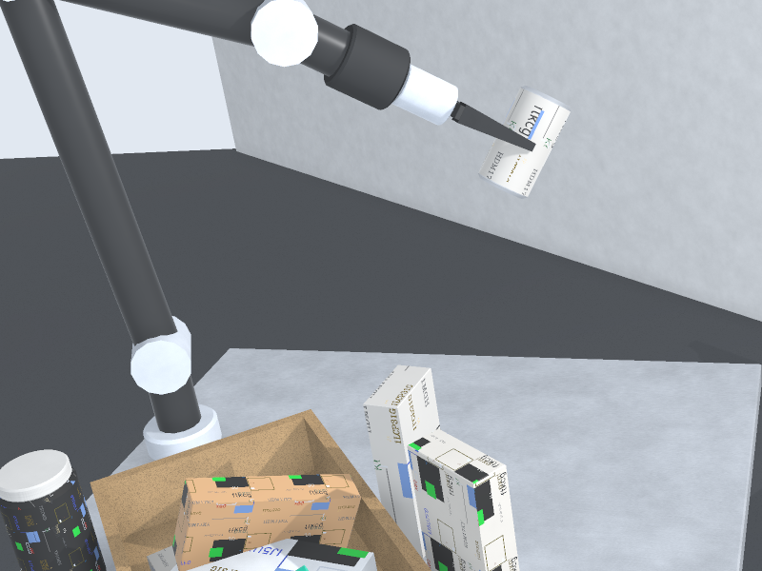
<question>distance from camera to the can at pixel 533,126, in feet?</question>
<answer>~4.3 feet</answer>
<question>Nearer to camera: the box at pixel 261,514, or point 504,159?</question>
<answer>The box at pixel 261,514</answer>
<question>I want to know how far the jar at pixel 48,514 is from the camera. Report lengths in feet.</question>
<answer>~3.7 feet</answer>
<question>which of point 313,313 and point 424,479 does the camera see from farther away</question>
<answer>Point 313,313</answer>
